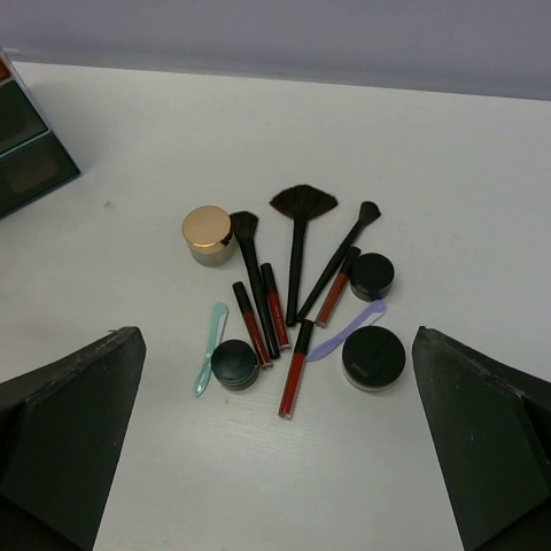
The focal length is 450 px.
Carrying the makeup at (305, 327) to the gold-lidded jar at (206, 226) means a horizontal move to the left in the frame.
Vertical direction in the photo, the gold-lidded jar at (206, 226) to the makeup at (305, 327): down.
